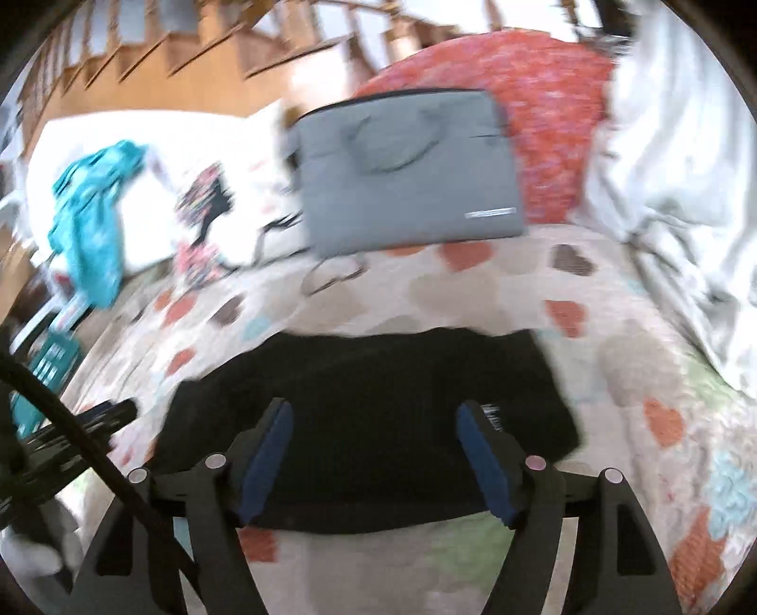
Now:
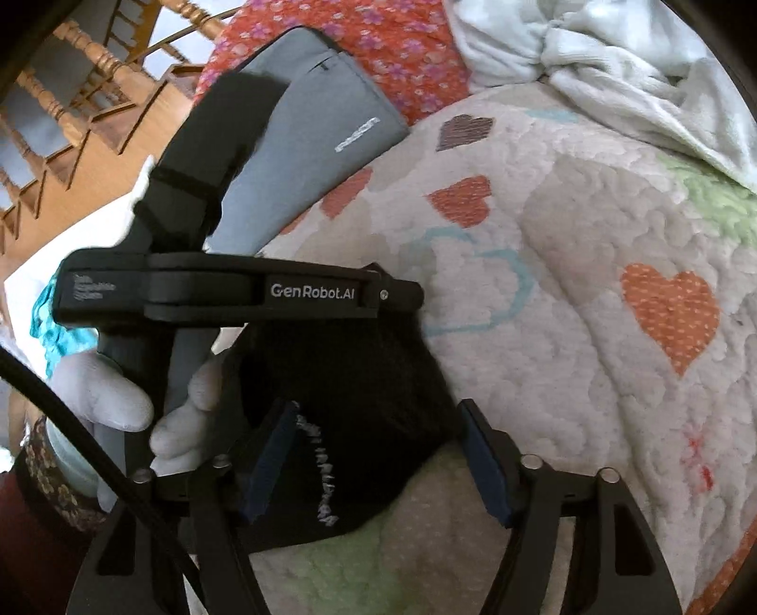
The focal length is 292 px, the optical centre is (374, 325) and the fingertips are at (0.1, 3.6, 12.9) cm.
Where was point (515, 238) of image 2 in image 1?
[594, 357]
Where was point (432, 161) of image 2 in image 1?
[547, 273]
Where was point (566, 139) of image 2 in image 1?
[637, 308]
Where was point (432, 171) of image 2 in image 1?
[546, 283]
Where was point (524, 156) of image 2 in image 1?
[609, 306]
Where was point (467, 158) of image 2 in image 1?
[572, 286]
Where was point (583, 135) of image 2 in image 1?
[646, 310]
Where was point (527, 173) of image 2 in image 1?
[609, 319]
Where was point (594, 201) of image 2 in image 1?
[641, 355]
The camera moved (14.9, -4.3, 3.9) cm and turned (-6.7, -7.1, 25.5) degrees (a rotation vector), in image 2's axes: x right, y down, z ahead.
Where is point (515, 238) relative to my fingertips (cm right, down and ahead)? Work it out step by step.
Match in image 1: (594, 357)
Lens distortion: too large to triangulate
Depth by eye ~ 16.0 cm
Right of the camera ~ 8.8 cm
Down from the camera ~ -5.4 cm
Offset = (right, down, depth) - fingertips = (8.8, -5.4, 16.0) - (0.1, 3.6, 12.9) = (8.7, -9.0, 3.1) cm
If I closed now, would that point be between the fingertips? no
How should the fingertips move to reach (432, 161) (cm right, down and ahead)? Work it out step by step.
Match in image 1: (547, 273)
Lens distortion: too large to triangulate
Depth by eye ~ 25.3 cm
Right of the camera ~ 5.8 cm
Down from the camera ~ -16.4 cm
Offset = (right, down, depth) - fingertips = (5.8, -16.4, 25.3) - (0.1, 3.6, 12.9) = (5.7, -20.0, 12.4) cm
If I closed now, would that point be between the fingertips? no
